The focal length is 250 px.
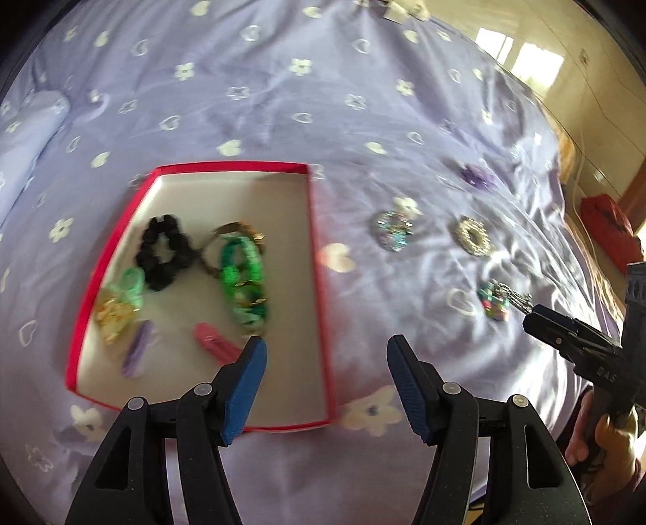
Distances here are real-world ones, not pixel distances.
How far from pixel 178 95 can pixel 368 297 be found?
20.10 inches

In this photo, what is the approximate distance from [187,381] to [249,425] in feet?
0.185

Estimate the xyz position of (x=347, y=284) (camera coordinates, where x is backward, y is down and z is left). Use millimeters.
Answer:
(-229, 7, -18)

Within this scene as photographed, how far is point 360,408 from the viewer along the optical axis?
6.21 inches

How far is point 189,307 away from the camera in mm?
188

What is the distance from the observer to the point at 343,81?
16.23 inches

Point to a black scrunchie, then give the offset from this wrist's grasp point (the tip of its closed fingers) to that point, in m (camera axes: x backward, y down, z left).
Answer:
(161, 252), offset (-0.079, -0.060, 0.166)

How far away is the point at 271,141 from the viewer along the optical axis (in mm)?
353

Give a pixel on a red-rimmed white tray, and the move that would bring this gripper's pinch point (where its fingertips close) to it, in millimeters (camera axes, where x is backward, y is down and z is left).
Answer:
(316, 258), offset (-76, -50, 9)

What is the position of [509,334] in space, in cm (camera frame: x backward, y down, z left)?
(-22.4, 6.6, -20.9)

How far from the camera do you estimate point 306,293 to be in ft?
0.704

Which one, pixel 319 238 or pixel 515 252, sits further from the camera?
pixel 515 252

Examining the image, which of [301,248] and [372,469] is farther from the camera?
[301,248]

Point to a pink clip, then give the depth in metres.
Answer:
(213, 341), 0.164 metres

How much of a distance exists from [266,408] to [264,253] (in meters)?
0.142

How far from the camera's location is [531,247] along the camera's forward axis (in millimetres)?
352

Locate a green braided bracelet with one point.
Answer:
[242, 278]

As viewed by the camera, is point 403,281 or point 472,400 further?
point 403,281

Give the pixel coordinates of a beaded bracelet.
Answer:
(393, 230)

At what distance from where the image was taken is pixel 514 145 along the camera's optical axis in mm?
493

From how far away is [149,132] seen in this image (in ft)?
0.983

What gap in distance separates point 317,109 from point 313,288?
38.6cm
